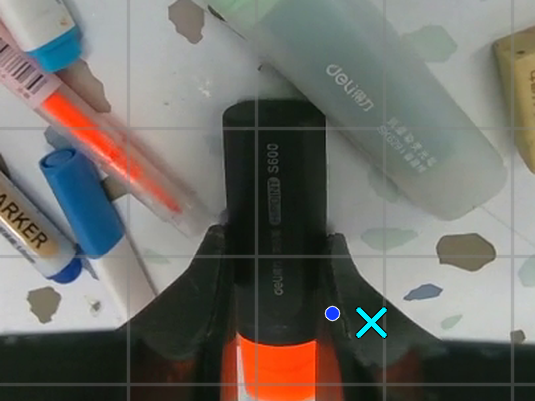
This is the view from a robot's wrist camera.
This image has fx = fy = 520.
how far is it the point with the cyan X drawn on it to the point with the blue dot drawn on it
My estimate is 1.9 cm.

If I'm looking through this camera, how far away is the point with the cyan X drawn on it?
That's 8.2 cm.

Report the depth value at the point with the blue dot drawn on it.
I'd estimate 10.0 cm.

